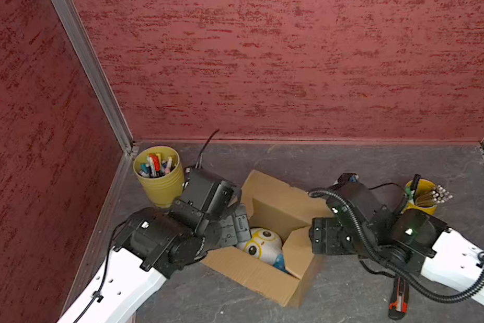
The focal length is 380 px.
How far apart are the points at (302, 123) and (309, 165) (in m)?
0.140
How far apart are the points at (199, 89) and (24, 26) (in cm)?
42.7
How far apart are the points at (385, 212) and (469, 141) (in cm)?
84.7
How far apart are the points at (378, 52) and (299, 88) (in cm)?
23.9
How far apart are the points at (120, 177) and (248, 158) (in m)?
0.410
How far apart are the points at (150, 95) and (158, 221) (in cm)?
76.2
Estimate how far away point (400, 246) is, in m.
0.508
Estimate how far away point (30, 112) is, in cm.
81.3
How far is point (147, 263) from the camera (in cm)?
44.3
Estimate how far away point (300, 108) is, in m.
1.155
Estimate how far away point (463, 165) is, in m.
1.182
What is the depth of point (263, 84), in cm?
108.8
